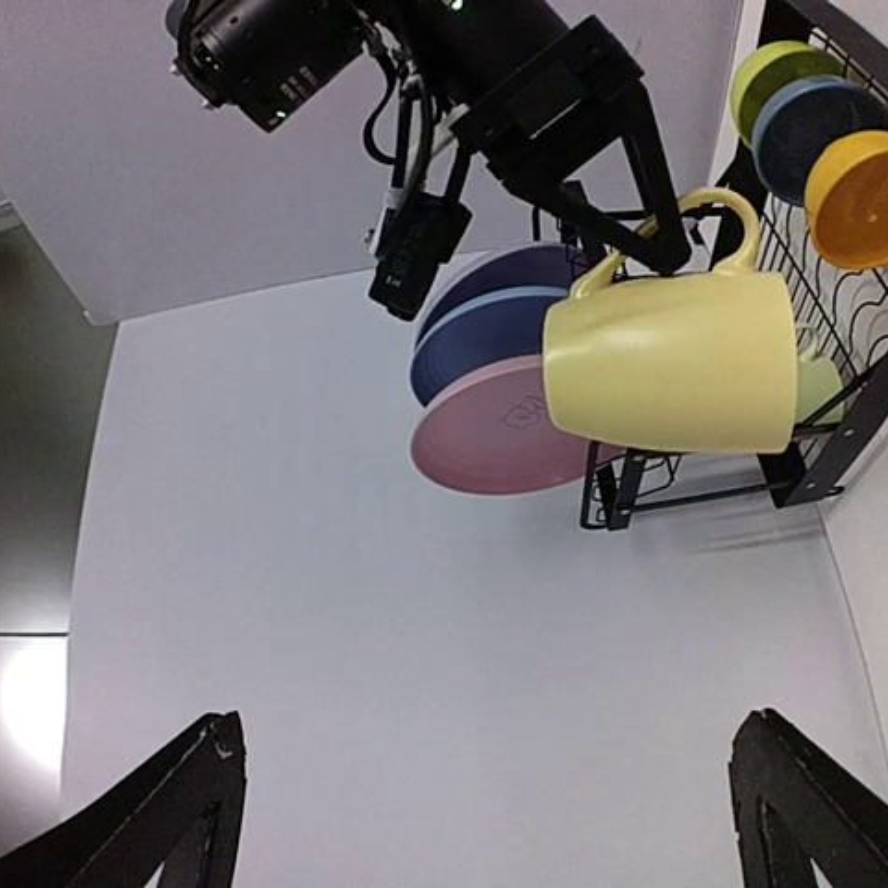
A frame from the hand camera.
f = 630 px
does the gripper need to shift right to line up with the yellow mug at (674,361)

Yes

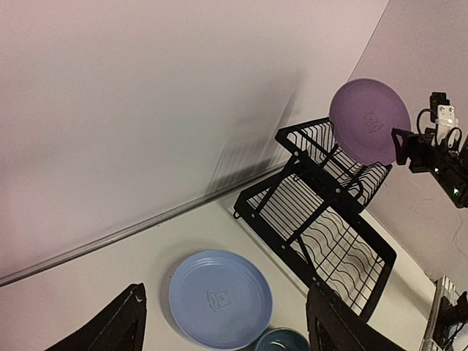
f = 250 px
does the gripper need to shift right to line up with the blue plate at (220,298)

No

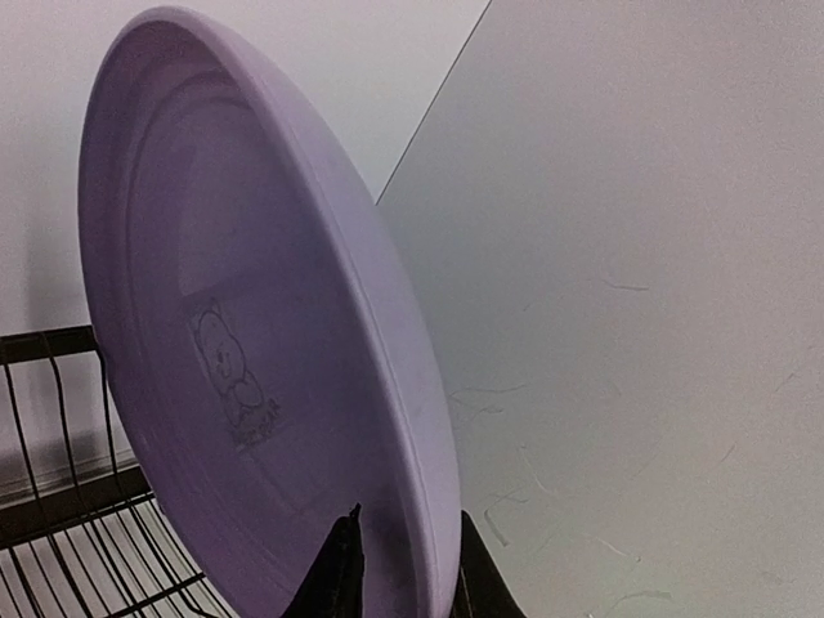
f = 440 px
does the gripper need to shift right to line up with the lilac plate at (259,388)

No

